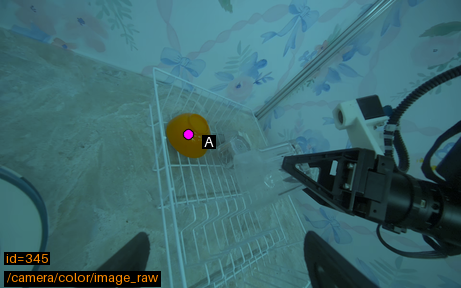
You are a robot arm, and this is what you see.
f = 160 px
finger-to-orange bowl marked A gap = 0.292 metres.
